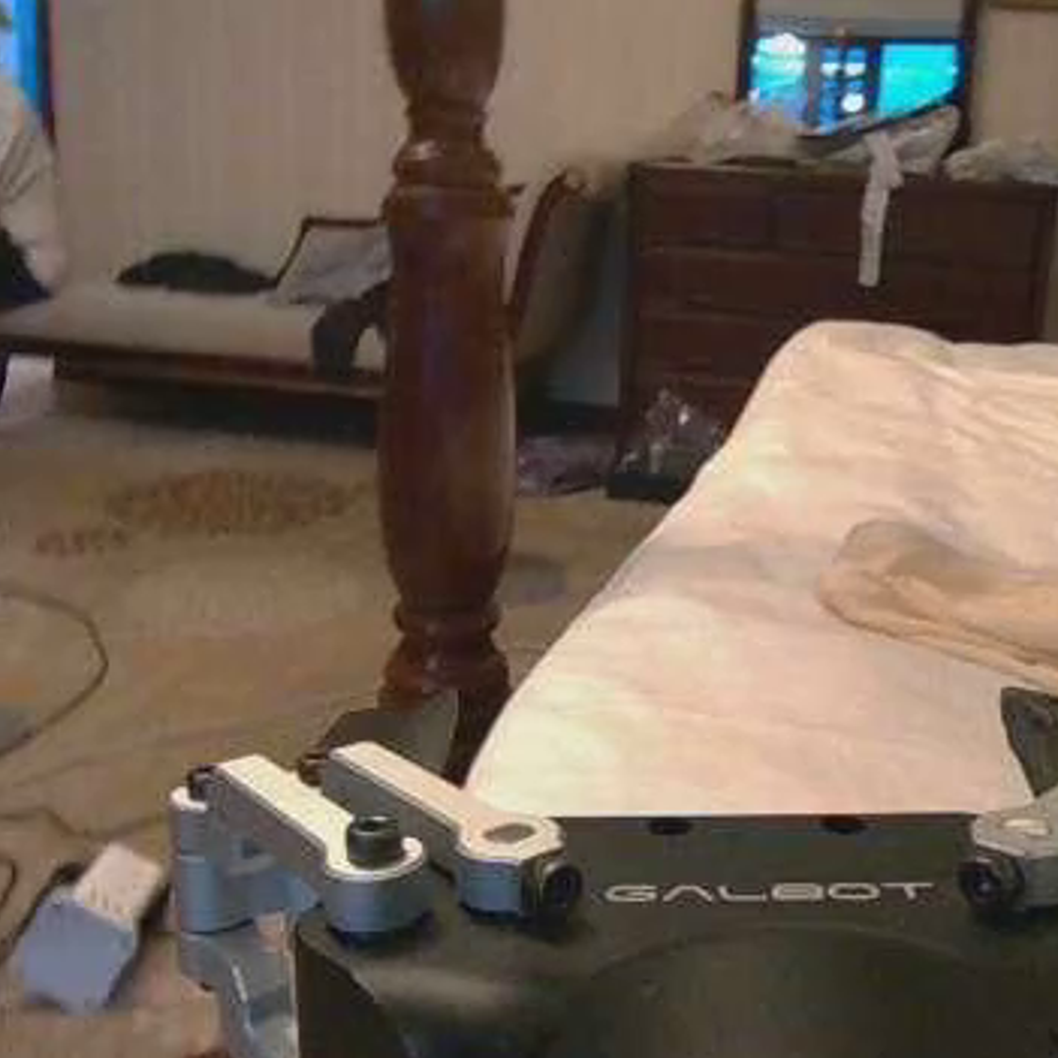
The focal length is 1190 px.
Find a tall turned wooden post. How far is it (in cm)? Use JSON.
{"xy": [453, 387], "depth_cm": 81.7}
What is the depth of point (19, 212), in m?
3.311
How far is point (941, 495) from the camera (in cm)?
87.9
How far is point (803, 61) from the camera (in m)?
3.646
